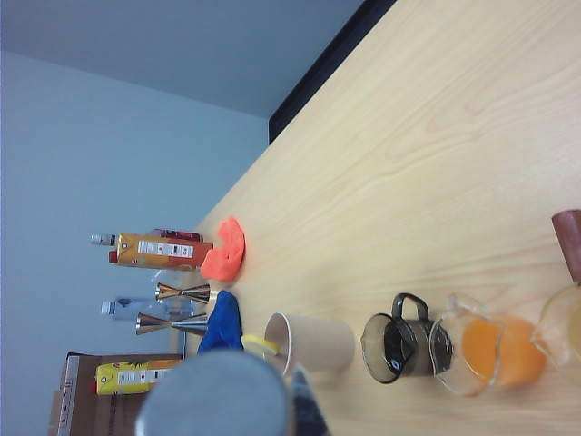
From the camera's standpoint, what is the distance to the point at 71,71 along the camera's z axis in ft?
7.156

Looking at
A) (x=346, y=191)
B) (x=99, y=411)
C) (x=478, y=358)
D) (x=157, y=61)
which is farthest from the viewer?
(x=157, y=61)

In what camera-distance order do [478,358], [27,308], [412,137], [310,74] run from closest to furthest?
[478,358], [412,137], [27,308], [310,74]

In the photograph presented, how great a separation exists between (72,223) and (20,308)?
41.8cm

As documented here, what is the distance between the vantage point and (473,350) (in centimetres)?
31.2

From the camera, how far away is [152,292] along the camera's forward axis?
2.008 m

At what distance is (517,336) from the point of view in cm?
29.2

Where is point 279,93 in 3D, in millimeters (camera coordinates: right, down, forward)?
(-102, -763, 2550)

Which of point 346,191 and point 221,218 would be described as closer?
point 346,191

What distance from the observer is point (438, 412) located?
38.1cm

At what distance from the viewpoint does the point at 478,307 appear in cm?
31.9

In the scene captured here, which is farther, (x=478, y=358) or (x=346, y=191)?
(x=346, y=191)

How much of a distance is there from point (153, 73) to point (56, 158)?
0.692 m

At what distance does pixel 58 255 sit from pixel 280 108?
1541 millimetres

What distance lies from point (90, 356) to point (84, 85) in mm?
1636

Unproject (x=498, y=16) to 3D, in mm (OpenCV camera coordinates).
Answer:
(184, -181, 376)

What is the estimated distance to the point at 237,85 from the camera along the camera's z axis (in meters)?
2.442

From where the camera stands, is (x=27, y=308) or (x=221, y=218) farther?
(x=27, y=308)

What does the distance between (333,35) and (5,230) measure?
5.899 feet

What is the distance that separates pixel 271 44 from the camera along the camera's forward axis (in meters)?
2.175

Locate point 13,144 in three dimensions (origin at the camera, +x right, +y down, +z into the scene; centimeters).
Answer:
(-130.7, -33.2, 191.6)

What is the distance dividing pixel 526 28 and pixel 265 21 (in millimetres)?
1889

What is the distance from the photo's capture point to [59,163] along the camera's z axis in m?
1.989
